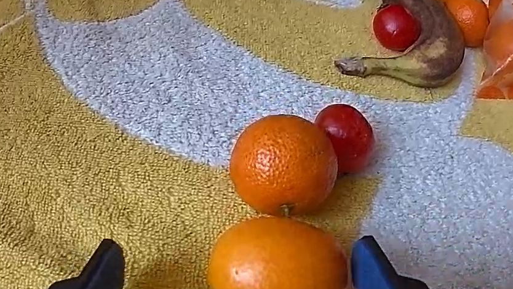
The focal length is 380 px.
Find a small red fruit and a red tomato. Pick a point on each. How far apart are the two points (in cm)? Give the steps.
Small red fruit: at (349, 129), depth ≈ 14.9 cm
Red tomato: at (396, 29), depth ≈ 20.7 cm
Difference across the image ≈ 8.1 cm
Depth difference = 20.7 - 14.9 = 5.8 cm
Distance = sqrt(difference across the image^2 + depth difference^2) = sqrt(8.1^2 + 5.8^2) = 10.0 cm
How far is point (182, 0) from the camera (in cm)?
23.0
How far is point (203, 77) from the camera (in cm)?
18.8
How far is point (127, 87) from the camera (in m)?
0.181
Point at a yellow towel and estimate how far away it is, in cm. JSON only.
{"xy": [92, 48], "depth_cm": 19.5}
